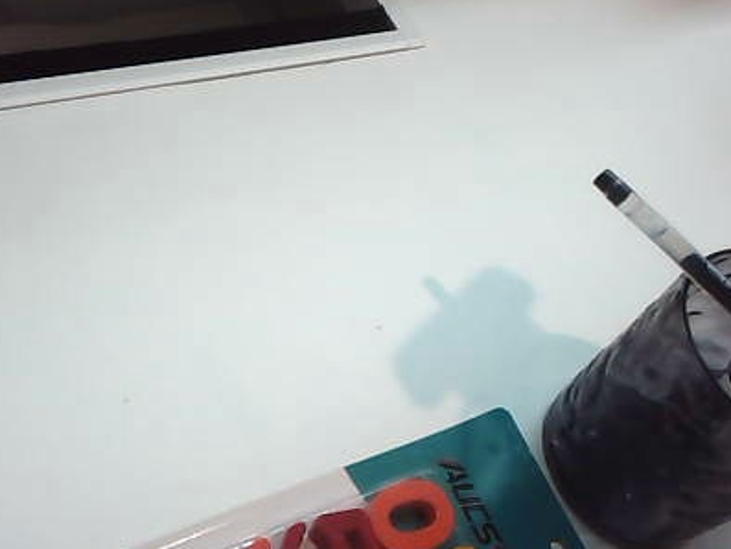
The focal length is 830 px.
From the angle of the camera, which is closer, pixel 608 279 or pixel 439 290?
pixel 439 290

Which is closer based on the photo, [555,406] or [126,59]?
[555,406]

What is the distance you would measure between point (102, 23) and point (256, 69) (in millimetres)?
75

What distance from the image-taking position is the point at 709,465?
266 mm

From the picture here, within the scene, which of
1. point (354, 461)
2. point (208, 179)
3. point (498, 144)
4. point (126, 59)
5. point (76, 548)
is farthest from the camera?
point (498, 144)

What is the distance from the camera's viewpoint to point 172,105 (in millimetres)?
377

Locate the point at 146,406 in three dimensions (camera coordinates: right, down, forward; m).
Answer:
(-0.078, 0.047, 0.296)

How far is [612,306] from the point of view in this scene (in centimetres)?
39.2

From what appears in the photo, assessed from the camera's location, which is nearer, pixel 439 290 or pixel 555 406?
pixel 555 406

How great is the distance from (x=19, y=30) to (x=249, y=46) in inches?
4.18

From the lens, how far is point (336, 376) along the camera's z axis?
0.326 metres

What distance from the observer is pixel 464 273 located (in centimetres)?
37.6

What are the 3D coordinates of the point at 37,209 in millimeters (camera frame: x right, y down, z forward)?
(-129, -26, 326)

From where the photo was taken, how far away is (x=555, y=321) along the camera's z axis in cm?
37.6

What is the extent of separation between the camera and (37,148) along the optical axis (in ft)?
1.121

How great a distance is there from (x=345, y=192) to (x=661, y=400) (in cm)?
17.0

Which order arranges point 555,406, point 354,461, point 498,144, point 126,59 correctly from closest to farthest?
1. point 354,461
2. point 555,406
3. point 126,59
4. point 498,144

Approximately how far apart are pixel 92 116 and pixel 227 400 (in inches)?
5.65

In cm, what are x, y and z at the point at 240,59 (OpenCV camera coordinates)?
(-6.1, -10.5, 40.7)

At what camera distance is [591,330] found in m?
0.380

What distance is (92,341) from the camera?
0.303 metres

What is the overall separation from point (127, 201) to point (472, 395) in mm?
162

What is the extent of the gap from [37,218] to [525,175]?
0.233 metres
